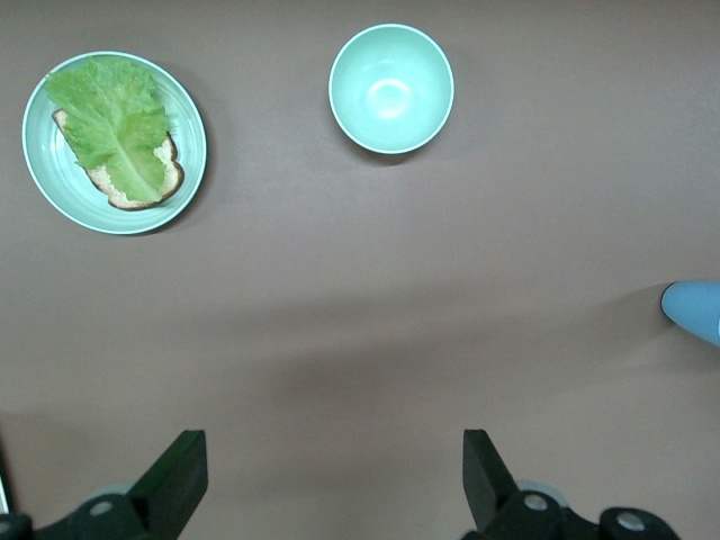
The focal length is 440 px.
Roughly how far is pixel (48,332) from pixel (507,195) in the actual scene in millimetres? 596 mm
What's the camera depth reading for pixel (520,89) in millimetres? 527 mm
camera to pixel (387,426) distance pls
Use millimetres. 577 mm
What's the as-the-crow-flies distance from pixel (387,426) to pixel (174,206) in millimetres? 385 mm
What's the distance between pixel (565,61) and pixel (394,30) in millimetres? 219 mm
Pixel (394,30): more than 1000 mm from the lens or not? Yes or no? No
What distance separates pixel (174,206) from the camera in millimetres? 509 mm
